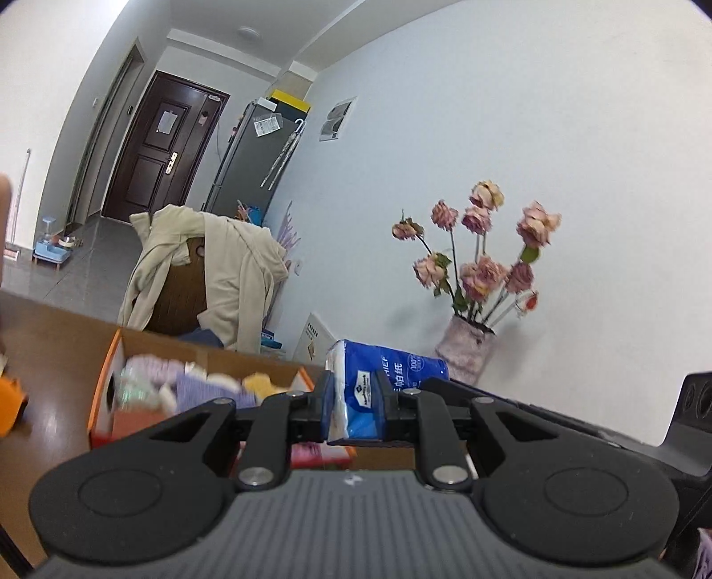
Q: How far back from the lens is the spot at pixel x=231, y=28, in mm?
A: 2511
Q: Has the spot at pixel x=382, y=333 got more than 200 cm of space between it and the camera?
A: No
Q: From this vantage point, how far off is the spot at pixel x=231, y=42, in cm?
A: 286.5
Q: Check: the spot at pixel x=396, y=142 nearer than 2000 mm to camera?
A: Yes
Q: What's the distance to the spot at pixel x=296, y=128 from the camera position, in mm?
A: 2621
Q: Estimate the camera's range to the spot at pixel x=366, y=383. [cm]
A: 14.3
